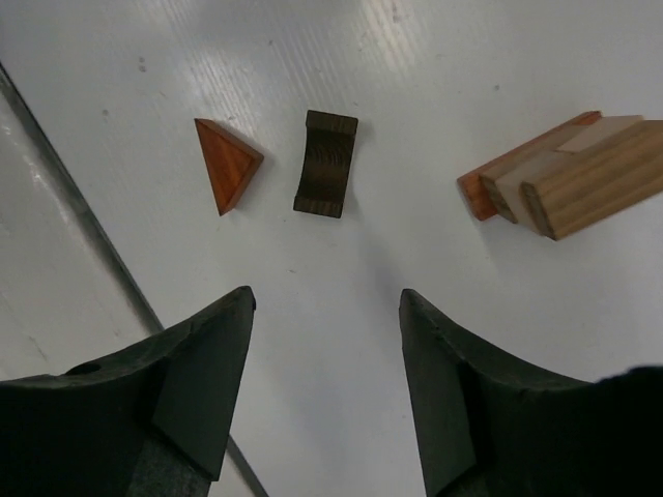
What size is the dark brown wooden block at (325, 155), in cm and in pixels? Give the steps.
Physical span ≈ 5.8 cm
Endpoints: (316, 213), (333, 115)
Span in pixels = √((333 − 316)² + (213 − 115)²) = 99 px
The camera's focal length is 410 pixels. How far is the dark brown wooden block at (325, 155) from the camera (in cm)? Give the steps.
Depth = focal length × physical span / span in pixels = 410 × 5.8 / 99 = 24.0 cm
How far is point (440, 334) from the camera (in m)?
0.10
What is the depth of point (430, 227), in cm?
27.7
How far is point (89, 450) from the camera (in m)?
0.06
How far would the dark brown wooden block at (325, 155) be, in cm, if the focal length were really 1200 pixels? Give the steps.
Depth = focal length × physical span / span in pixels = 1200 × 5.8 / 99 = 70.3 cm
